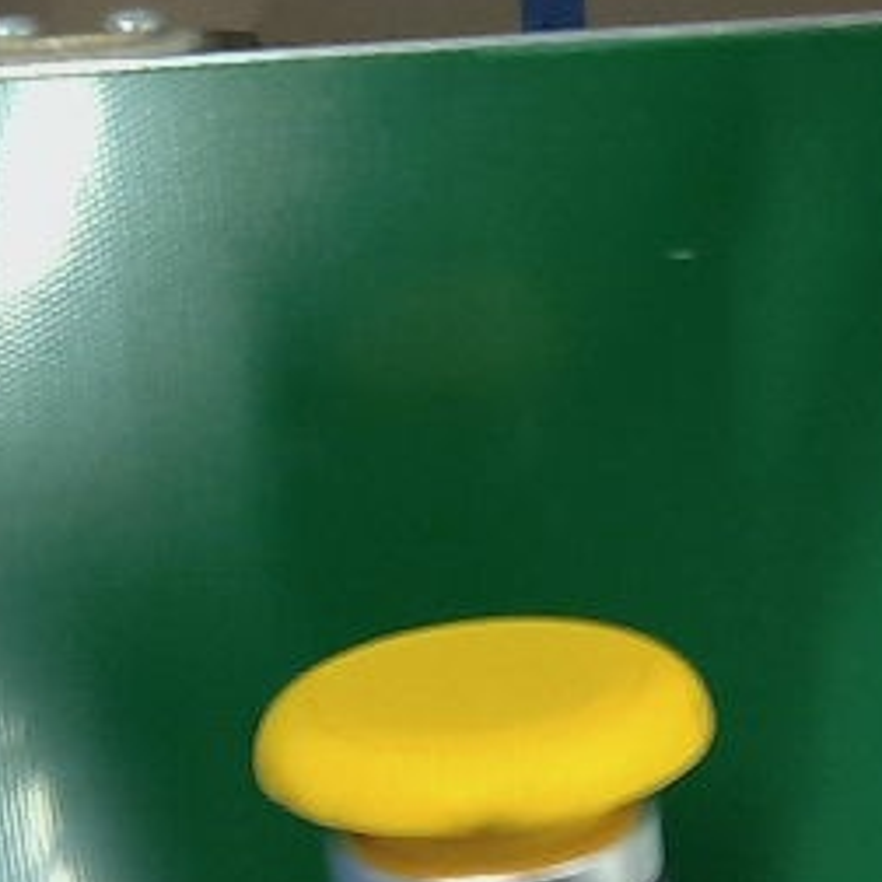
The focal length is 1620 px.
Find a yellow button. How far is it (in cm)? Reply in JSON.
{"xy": [488, 733], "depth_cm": 14.7}
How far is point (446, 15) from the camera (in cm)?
25.3
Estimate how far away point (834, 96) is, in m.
0.189
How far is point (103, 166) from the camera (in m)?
0.191
